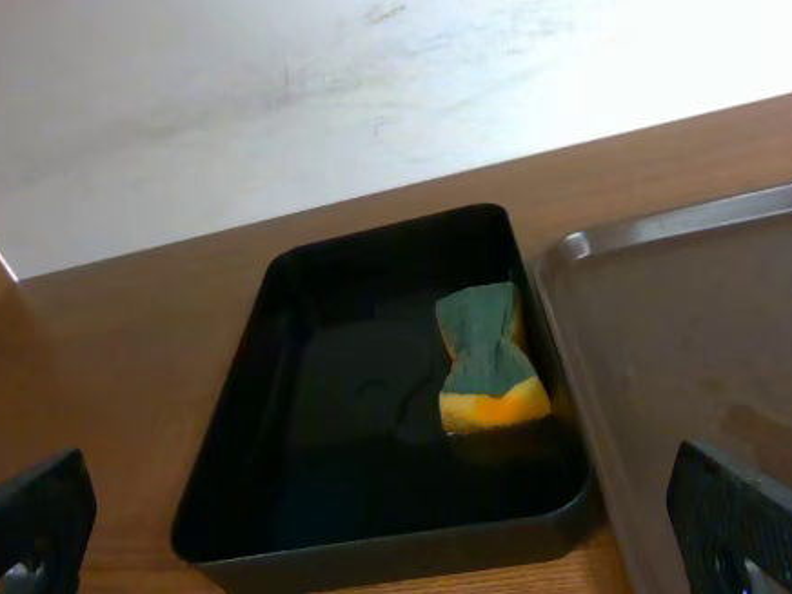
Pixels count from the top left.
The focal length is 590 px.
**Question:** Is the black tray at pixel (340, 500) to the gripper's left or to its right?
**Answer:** The black tray at pixel (340, 500)? left.

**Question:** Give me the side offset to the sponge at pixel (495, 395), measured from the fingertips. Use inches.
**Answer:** Best guess: 2.2 inches right.

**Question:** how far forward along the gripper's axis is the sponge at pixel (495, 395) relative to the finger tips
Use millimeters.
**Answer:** It's 170 millimeters.

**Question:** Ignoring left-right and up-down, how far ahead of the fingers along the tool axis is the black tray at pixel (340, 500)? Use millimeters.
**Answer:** Roughly 149 millimeters ahead of the tips.

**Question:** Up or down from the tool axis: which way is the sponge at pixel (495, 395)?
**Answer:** Move down.

